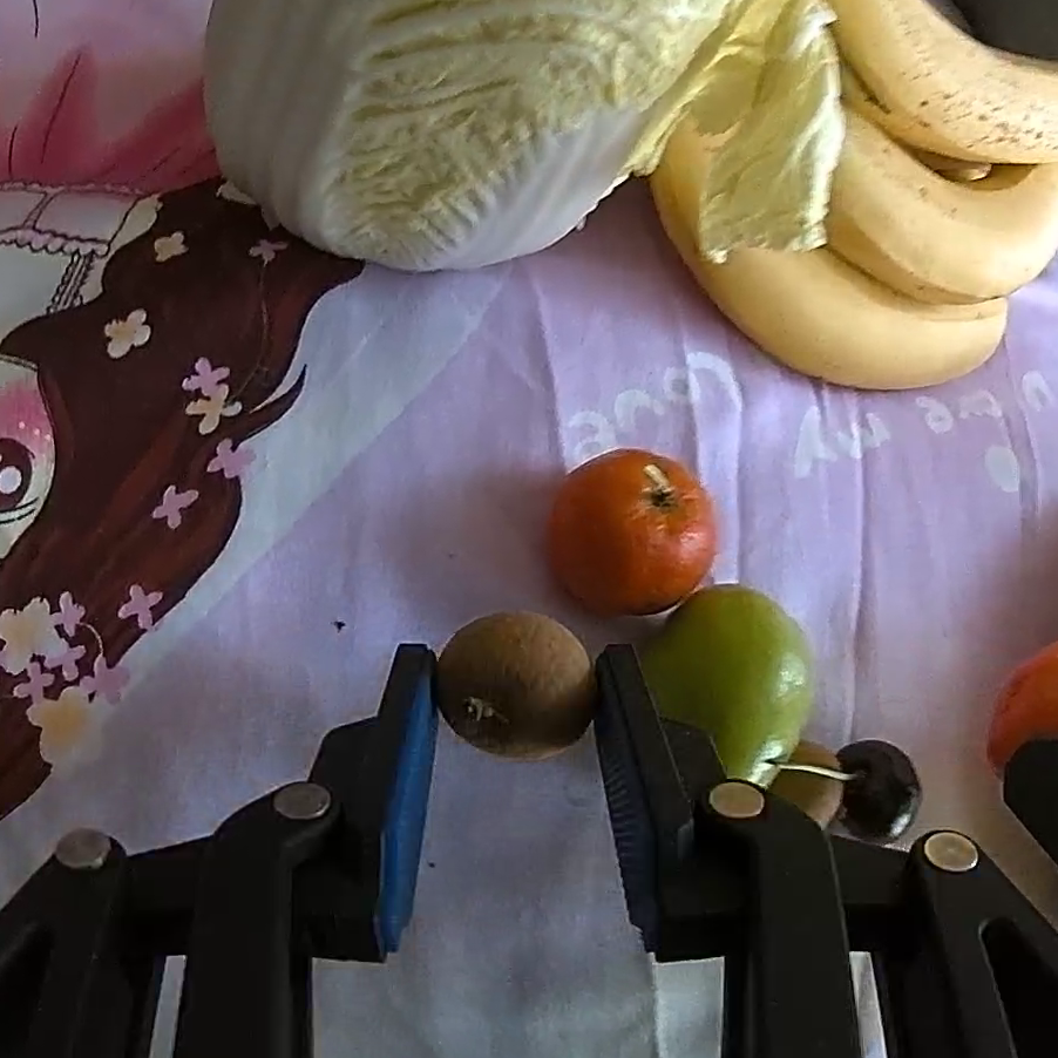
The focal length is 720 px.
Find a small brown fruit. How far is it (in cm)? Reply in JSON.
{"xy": [514, 673], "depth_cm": 10.9}
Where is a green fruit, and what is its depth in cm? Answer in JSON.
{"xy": [730, 663], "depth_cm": 13.5}
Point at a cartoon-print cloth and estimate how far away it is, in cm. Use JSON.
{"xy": [13, 494], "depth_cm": 14.4}
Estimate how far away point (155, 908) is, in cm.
6.5
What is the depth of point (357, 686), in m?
0.147
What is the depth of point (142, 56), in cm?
20.6
